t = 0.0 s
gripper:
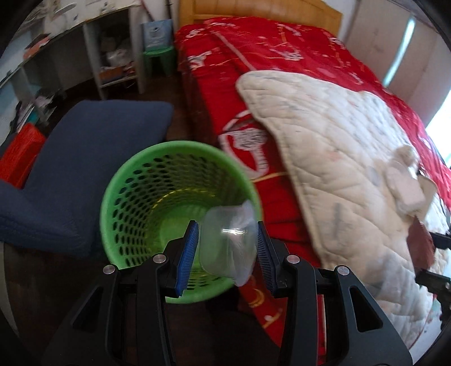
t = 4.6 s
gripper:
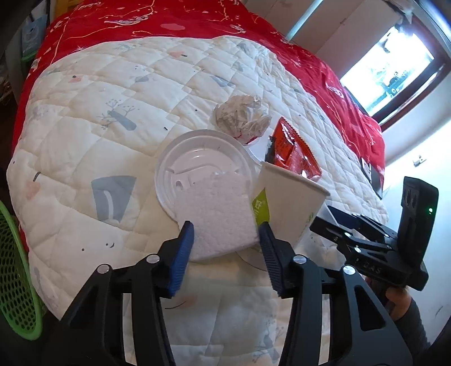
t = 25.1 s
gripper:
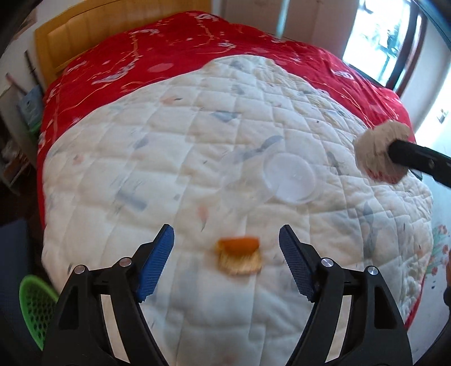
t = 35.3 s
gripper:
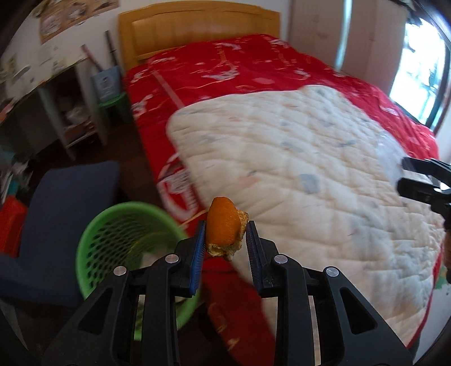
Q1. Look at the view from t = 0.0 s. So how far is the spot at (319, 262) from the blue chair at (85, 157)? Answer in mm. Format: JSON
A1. {"estimate_mm": 487}

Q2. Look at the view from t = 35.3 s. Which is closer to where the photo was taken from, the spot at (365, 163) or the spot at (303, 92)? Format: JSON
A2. {"estimate": "spot at (365, 163)"}

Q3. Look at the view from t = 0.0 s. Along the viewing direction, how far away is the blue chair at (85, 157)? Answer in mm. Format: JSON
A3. {"estimate_mm": 292}

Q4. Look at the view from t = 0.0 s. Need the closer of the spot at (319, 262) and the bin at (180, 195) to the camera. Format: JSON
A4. {"estimate": "spot at (319, 262)"}

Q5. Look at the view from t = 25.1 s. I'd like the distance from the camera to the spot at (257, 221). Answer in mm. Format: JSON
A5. {"estimate_mm": 192}

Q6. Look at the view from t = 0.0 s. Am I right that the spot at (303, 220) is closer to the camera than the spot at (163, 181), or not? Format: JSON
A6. {"estimate": true}

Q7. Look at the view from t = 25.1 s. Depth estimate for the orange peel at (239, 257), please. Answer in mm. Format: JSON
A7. {"estimate_mm": 158}

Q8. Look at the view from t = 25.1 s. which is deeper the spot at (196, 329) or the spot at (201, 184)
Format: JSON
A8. {"estimate": "spot at (201, 184)"}

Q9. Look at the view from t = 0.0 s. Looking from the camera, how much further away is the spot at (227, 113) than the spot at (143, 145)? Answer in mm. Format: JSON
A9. {"estimate_mm": 54}

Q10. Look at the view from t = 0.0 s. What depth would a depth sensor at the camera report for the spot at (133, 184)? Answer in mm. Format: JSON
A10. {"estimate_mm": 300}

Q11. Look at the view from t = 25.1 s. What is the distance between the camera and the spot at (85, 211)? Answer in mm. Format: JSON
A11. {"estimate_mm": 158}

